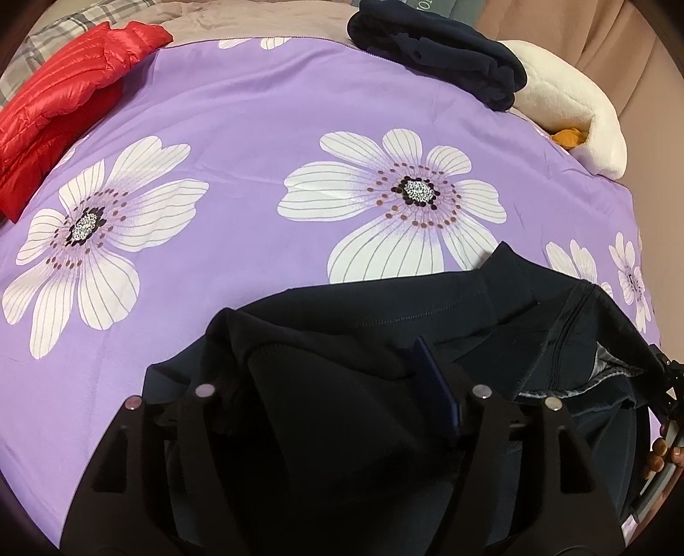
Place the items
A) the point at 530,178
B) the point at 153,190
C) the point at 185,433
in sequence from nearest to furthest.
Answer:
1. the point at 185,433
2. the point at 153,190
3. the point at 530,178

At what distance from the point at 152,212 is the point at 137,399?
17.4 cm

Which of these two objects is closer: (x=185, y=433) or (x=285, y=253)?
(x=185, y=433)

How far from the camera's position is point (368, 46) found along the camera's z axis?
347 mm

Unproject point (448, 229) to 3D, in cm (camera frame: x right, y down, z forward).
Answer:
(10.0, -4.0, 23.1)

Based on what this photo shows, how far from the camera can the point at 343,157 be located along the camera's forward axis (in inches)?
9.96

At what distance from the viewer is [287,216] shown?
0.202 metres

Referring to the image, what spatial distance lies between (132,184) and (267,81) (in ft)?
0.766

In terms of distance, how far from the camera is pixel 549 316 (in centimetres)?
13.2

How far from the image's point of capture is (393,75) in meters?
0.310

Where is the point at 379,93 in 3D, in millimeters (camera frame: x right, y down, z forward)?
(56, -259, 317)

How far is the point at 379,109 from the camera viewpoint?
0.318 meters

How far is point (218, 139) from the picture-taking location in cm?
23.6

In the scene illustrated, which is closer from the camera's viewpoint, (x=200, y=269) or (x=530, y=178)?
(x=200, y=269)

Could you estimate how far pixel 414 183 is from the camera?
0.256 metres

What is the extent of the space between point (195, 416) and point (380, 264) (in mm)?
162

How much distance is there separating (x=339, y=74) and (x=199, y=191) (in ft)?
0.887

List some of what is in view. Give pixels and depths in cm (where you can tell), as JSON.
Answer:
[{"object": "white plush toy", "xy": [573, 111]}, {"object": "grey plaid pillow", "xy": [51, 34]}, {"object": "dark navy jacket", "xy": [384, 324]}, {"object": "red puffer jacket", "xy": [64, 107]}, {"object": "purple flowered bedspread", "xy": [240, 128], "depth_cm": 25.1}, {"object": "folded dark garment", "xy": [440, 64], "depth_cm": 29.1}]
